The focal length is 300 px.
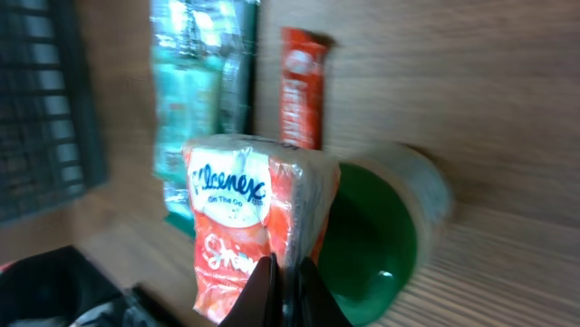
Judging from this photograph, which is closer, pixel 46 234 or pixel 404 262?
pixel 404 262

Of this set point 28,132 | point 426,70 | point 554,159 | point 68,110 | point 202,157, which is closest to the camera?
point 202,157

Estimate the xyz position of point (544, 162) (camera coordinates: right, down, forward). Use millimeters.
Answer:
(116, 0, 131)

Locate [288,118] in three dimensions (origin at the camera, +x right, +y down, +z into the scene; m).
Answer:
(0.001, -0.031, 0.204)

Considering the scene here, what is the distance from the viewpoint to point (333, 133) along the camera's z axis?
197mm

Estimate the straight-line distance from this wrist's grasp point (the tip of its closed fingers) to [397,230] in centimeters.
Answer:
4.6

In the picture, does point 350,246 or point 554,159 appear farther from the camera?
point 554,159

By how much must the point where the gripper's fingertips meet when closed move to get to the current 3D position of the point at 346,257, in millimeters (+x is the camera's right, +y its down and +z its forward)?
(22, 0, 14)

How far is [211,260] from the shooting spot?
0.355ft

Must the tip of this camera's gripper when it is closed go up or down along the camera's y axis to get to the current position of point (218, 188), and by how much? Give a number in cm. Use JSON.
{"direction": "up", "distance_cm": 2.7}

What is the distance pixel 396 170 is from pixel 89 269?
160.8 cm

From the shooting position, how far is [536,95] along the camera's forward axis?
128 mm

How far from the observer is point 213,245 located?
0.347 feet

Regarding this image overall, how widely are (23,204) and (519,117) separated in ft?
1.871

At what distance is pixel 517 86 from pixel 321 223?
11.4cm

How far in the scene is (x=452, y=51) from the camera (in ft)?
0.473

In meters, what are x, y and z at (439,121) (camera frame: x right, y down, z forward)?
(0.080, -0.022, 0.155)

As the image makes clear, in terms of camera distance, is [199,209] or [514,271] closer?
[199,209]

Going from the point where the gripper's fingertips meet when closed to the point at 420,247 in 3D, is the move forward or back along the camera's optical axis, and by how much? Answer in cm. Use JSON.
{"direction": "forward", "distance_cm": 3.0}

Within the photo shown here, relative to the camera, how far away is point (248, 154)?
0.088 m

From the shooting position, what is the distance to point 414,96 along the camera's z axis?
0.524 feet

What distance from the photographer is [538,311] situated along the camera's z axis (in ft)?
0.473

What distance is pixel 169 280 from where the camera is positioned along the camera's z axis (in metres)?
0.430

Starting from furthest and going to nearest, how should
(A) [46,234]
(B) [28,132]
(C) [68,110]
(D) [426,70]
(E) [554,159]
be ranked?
(A) [46,234]
(C) [68,110]
(B) [28,132]
(D) [426,70]
(E) [554,159]

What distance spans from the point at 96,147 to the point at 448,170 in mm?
523

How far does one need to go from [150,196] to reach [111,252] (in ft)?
0.928

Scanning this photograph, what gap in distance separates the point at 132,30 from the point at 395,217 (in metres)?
0.364
